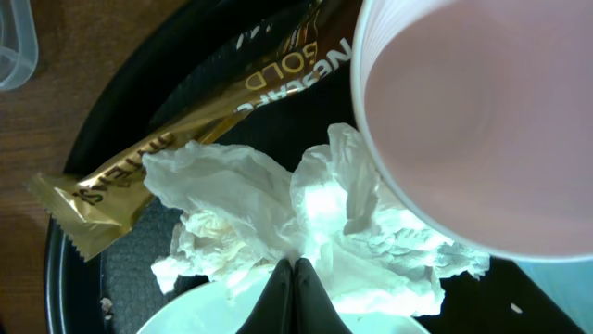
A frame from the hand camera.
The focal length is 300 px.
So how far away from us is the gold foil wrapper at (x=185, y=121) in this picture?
Approximately 11.0 cm.
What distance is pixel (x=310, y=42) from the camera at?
The depth is 11.0 cm.
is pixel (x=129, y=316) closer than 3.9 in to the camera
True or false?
False
